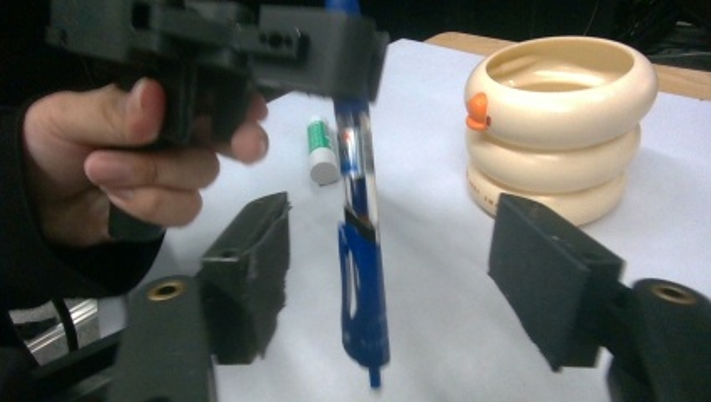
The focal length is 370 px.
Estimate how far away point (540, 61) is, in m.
0.253
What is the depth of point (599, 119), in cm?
18.6
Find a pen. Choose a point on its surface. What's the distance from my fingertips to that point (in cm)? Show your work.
Where the fingertips would meet: pixel (383, 221), depth ≈ 11.2 cm
Pen: pixel (364, 317), depth ≈ 11.9 cm
Ahead = object depth - fingertip depth = 11.9 - 11.2 = 0.7 cm
Right of the fingertips ≈ -0.6 cm
Down from the fingertips ≈ 3.2 cm
Straight-line distance = √(ahead² + right² + down²) = √(0.7² + (-0.6)² + 3.2²) = 3.3 cm
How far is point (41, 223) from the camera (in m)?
0.189
